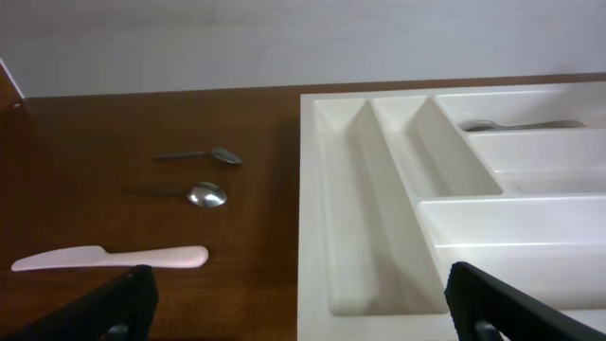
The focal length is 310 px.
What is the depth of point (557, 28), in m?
0.52
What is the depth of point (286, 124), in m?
0.46
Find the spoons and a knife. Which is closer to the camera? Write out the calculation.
Spoons: at (225, 155), depth ≈ 39.2 cm
Knife: at (114, 257), depth ≈ 27.8 cm
Comparison: 27.8 < 39.2
Closer to the camera: knife
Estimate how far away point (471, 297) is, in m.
0.08
